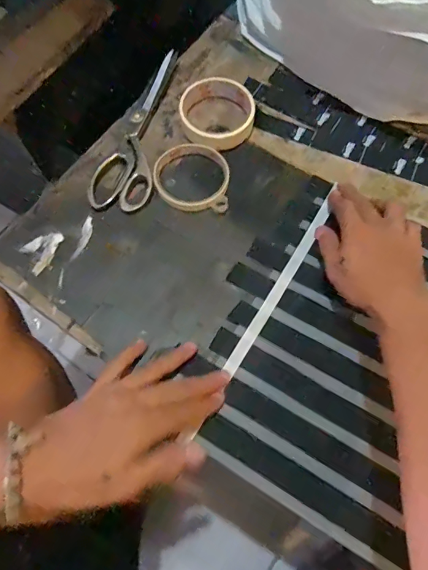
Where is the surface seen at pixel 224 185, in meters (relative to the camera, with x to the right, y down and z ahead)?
(0.012, -0.113, 0.471)

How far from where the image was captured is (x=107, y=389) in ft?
1.151

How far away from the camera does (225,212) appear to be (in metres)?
0.464

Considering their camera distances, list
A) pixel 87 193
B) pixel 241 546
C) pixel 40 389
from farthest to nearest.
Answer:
1. pixel 241 546
2. pixel 87 193
3. pixel 40 389

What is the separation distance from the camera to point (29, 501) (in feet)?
0.909

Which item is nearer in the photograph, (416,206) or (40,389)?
(40,389)

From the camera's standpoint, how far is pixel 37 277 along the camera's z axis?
0.436 metres

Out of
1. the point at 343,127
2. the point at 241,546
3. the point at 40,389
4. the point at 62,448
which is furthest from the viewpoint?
the point at 241,546

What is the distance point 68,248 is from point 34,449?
0.723ft

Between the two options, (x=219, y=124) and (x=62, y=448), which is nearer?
(x=62, y=448)

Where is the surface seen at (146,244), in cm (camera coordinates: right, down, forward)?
(-7.4, -4.4, 45.4)

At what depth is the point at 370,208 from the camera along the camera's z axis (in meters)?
0.434

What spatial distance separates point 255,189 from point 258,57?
207 mm

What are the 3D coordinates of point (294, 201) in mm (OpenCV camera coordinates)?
(91, -95, 475)

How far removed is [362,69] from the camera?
513mm

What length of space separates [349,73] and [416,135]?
112mm

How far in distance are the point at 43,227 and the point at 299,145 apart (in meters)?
0.314

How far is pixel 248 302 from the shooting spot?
427mm

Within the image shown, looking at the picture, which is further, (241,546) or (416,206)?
(241,546)

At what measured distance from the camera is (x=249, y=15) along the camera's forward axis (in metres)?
0.552

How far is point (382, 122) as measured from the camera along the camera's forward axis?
512mm

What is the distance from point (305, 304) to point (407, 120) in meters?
0.273

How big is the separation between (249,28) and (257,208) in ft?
0.887
